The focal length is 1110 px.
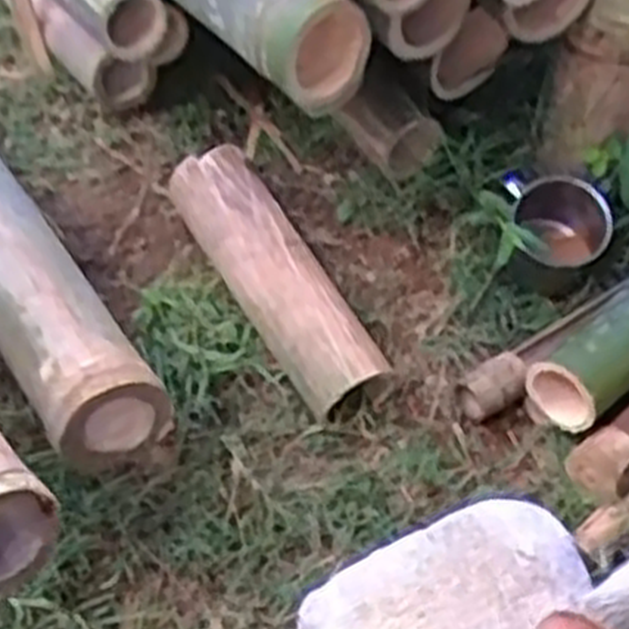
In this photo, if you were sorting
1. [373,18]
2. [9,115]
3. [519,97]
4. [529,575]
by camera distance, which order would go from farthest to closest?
[9,115], [519,97], [373,18], [529,575]

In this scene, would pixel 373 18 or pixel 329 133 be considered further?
pixel 329 133

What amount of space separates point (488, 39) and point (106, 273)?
349 millimetres

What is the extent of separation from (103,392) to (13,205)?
0.659 ft

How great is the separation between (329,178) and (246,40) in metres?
0.22

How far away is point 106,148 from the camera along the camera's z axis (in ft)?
3.14

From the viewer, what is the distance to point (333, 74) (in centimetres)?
76.6

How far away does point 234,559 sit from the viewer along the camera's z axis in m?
0.76

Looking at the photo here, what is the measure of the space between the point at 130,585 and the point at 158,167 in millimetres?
369

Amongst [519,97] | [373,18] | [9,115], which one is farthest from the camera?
[9,115]

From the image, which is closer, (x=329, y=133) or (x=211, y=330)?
(x=211, y=330)

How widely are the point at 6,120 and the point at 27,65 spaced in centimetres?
7.0

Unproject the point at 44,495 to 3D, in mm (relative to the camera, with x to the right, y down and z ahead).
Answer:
(-131, 88, 535)

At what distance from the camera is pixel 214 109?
0.96 metres

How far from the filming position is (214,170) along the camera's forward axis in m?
0.87

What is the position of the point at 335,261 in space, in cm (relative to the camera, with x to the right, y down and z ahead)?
(1.7, -4.3, 91.6)

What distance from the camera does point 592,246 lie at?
88.6 centimetres

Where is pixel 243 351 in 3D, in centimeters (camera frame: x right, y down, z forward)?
(-5.3, 2.8, 83.1)

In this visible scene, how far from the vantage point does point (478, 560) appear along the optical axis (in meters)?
0.68

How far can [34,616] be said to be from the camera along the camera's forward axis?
0.71 m

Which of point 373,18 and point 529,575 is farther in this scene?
point 373,18

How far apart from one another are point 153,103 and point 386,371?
1.145 ft

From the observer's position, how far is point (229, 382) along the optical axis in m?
0.82
